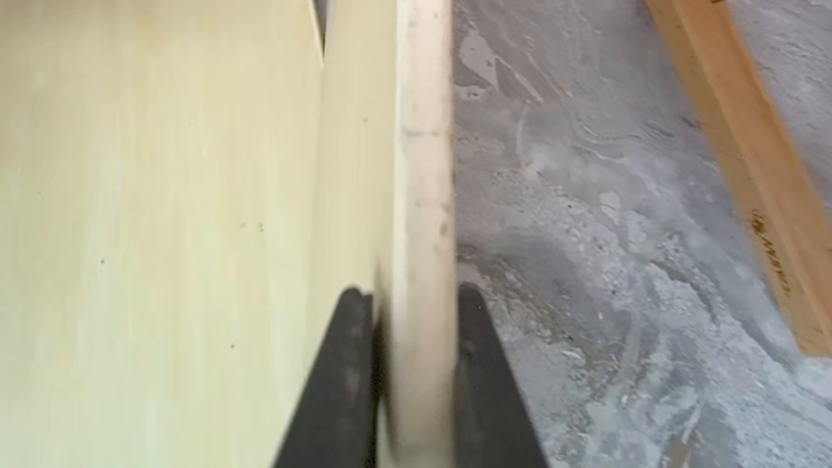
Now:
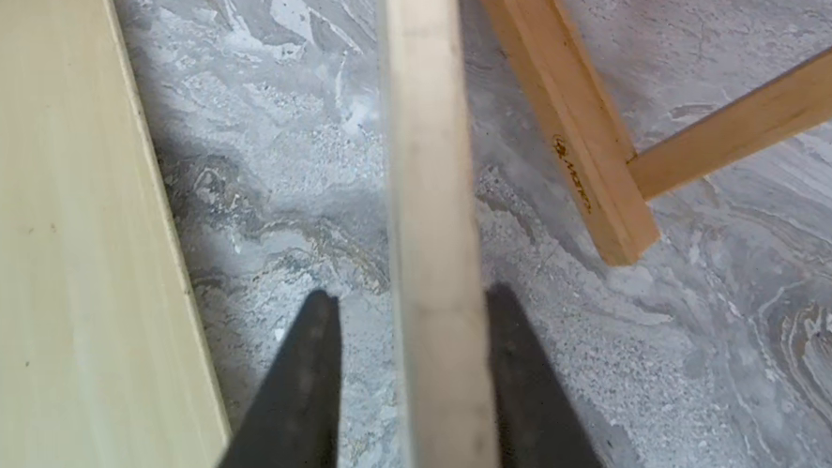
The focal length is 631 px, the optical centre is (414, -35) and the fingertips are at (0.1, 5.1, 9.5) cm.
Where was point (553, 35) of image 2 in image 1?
[752, 109]
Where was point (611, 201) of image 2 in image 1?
[814, 287]
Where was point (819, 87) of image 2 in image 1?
out of view
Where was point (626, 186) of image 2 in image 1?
[829, 275]
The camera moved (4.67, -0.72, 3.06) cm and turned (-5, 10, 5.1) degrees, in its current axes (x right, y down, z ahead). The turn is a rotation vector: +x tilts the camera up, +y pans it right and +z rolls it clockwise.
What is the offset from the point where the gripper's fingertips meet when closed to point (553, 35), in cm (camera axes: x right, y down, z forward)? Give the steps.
Match in image 1: (752, 109)
Lens distortion: small
Corrected for the turn = (752, 109) rotated by (5, -10, -5.1) degrees = (626, 21)
Shift in x = 626 - 553 = 73 px
Pixels from centre = 626 - 414 = 212 px
Depth = (focal length * move right - pixels from centre * move ahead) / shift = (631 * 4.67 - 212 * 3.06) / 73 = (2946.77 - 648.72) / 73 = 2298.05 / 73 = 31.5 cm
Right of the camera ~ 7.0 cm
Down from the camera ~ 3.2 cm
Offset = (right, down, depth) - fingertips = (7.0, 3.2, 31.5) - (0.1, 5.1, 9.5) = (6.9, -1.9, 22.0) cm
Between the fingers? no
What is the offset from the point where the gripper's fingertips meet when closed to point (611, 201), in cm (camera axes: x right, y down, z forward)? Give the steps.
Match in image 1: (814, 287)
Lens distortion: small
Corrected for the turn = (814, 287) rotated by (5, -10, -5.1) degrees = (684, 169)
Shift in x = 684 - 611 = 73 px
Pixels from centre = 684 - 414 = 270 px
Depth = (focal length * move right - pixels from centre * move ahead) / shift = (631 * 4.67 - 270 * 3.06) / 73 = (2946.77 - 826.2) / 73 = 2120.57 / 73 = 29.0 cm
Right of the camera ~ 9.1 cm
Down from the camera ~ 10.1 cm
Offset = (right, down, depth) - fingertips = (9.1, 10.1, 29.0) - (0.1, 5.1, 9.5) = (9.0, 5.0, 19.5) cm
Between the fingers? no
